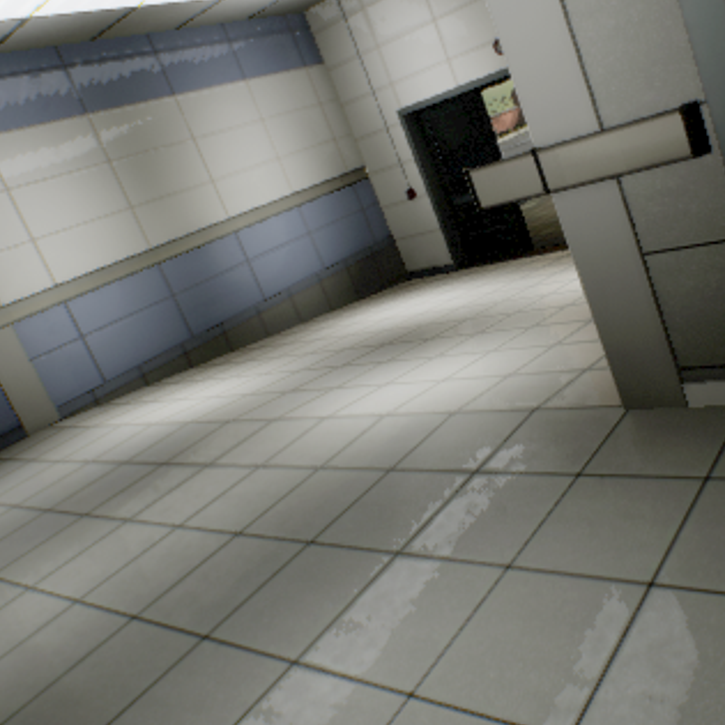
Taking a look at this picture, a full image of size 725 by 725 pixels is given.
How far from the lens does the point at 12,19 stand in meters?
6.46

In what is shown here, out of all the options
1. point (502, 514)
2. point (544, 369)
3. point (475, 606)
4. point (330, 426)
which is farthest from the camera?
point (330, 426)

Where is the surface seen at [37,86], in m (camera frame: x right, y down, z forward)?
(-3.02, -2.70, 7.55)

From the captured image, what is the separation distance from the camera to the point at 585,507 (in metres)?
2.48

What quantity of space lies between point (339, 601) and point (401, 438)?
118 cm

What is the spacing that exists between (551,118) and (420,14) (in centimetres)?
674

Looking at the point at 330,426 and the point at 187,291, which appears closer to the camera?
the point at 330,426

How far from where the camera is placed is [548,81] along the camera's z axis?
2.52 m

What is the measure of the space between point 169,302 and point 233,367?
1274 mm

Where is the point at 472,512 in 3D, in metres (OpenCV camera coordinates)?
(0.43, 0.54, 2.79)

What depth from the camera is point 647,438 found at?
2.69m

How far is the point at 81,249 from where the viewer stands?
7.77 metres

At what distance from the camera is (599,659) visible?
187 centimetres

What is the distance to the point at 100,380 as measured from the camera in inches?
309

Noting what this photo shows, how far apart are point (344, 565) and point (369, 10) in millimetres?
7967

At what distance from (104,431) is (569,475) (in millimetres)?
4594

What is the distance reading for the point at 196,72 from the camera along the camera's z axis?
8.62 meters

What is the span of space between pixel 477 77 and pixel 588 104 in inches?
252

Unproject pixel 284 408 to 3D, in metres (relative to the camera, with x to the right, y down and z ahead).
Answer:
(-0.46, 0.27, 5.09)

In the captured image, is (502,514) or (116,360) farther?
(116,360)

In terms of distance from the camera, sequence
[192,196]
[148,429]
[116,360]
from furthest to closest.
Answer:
[192,196]
[116,360]
[148,429]

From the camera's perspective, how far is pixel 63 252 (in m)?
7.67
